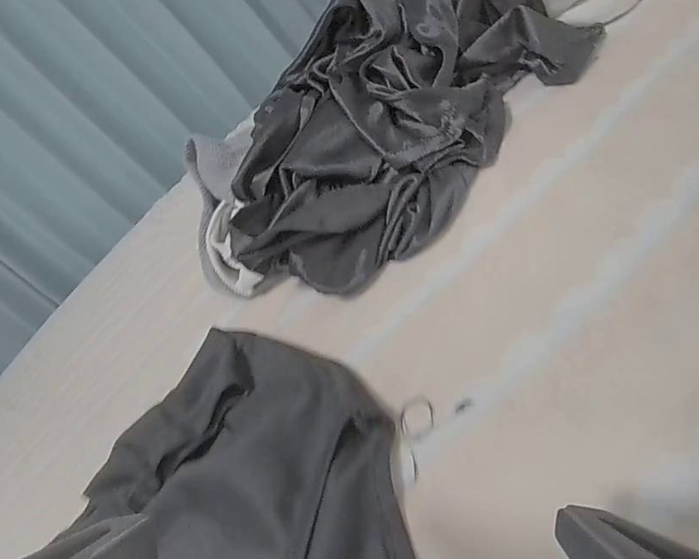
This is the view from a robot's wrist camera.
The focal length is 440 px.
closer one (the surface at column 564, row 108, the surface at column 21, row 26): the surface at column 564, row 108
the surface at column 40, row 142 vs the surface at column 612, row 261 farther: the surface at column 40, row 142
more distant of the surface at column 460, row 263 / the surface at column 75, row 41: the surface at column 75, row 41
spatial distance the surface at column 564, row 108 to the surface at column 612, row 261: 148 millimeters
